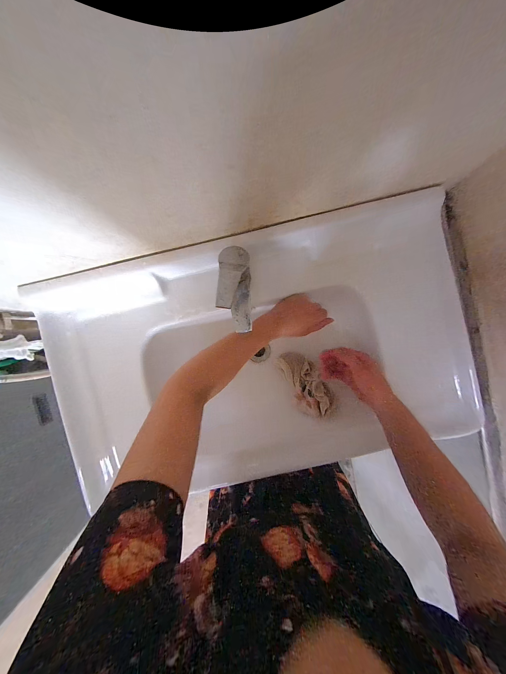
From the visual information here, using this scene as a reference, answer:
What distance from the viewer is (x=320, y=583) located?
0.659ft

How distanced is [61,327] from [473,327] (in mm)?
821

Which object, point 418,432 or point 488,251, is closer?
point 418,432

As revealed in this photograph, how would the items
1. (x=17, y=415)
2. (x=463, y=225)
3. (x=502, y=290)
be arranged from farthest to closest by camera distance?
(x=17, y=415) → (x=463, y=225) → (x=502, y=290)

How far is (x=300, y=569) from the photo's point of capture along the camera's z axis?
20.7 cm

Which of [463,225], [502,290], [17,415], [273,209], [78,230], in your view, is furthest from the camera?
[17,415]

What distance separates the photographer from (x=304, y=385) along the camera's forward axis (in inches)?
19.84

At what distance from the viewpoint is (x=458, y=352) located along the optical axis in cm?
43.0

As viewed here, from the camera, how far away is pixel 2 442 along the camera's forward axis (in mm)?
578

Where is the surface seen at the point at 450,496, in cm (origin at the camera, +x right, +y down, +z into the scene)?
(28.3, 22.9, 31.3)

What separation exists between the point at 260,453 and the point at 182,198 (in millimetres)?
524

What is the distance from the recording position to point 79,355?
446 millimetres

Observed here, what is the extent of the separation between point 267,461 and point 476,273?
579mm

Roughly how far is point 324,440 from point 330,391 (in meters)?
0.127

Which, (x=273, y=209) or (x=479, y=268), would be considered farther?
(x=479, y=268)

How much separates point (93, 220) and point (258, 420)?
0.494 metres

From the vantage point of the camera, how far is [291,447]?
0.526 m

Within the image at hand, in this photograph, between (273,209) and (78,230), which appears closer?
(78,230)

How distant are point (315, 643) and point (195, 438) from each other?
0.202 meters

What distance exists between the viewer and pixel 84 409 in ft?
1.432

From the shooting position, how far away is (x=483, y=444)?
442 mm

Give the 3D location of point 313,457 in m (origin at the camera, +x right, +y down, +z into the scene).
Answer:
(0.142, 0.283, 0.512)

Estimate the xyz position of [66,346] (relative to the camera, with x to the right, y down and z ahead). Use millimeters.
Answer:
(-372, 20, 435)
